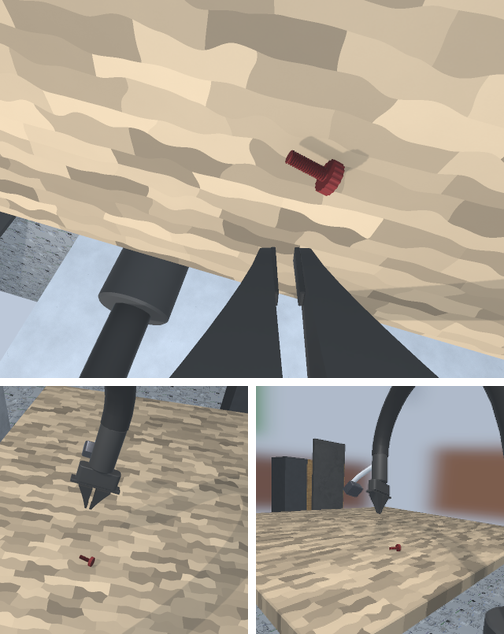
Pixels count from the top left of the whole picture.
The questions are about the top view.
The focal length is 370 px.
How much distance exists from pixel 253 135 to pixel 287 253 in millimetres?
122

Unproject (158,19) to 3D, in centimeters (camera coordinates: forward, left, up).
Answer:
(15.8, 4.1, 7.3)

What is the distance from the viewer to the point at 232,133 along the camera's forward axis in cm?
20.0

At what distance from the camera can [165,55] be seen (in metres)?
0.171

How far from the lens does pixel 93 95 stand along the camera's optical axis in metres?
0.204

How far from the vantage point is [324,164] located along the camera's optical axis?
201 millimetres

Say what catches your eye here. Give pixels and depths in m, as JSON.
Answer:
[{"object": "bolt", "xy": [323, 174], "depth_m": 0.191}]

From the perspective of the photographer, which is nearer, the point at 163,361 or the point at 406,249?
the point at 406,249

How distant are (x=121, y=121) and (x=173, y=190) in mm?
63

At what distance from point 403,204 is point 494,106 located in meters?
0.075

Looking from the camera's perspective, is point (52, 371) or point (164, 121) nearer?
point (164, 121)

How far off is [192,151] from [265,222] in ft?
0.250

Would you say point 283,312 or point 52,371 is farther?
point 283,312

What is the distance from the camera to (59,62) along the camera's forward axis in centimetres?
19.1

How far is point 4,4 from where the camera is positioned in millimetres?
171

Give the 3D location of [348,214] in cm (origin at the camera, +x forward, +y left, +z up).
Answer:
(23.1, -6.1, -1.6)

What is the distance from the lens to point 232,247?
30.1cm

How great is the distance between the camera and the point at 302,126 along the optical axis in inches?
7.27
